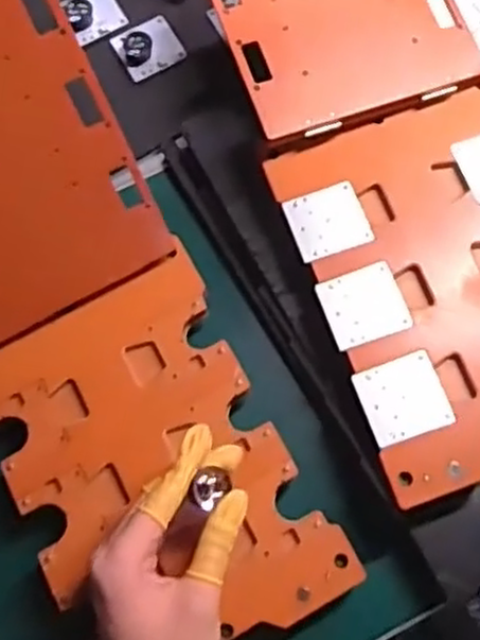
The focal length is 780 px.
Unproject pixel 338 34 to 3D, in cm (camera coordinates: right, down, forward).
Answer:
(6.7, -19.3, 51.0)

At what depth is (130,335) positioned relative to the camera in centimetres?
51.2

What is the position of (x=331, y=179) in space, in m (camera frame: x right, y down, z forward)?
(0.060, -0.092, 0.505)

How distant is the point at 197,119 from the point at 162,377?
19.8cm

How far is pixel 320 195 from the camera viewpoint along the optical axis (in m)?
0.503

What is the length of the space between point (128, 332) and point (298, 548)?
16.9cm

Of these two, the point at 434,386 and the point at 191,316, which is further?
the point at 191,316

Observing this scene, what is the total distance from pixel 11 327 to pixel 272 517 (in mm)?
203

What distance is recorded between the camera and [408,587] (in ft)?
1.605

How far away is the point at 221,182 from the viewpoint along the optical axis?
54.6cm

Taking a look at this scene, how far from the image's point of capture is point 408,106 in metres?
0.509

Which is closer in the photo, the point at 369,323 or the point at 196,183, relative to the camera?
the point at 369,323

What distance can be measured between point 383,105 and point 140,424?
0.260m

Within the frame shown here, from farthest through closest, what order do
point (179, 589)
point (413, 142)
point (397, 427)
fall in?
point (413, 142) → point (397, 427) → point (179, 589)

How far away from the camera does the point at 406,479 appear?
17.81 inches

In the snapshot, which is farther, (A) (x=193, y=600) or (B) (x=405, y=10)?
(B) (x=405, y=10)

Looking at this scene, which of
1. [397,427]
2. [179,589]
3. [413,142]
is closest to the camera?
[179,589]

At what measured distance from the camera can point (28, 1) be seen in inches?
16.04

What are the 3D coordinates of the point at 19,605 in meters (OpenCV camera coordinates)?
(-0.133, 0.170, 0.491)

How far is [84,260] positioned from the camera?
500mm

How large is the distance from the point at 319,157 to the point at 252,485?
0.213m

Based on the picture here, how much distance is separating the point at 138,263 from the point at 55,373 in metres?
0.088

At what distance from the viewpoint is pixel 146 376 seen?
0.506 m
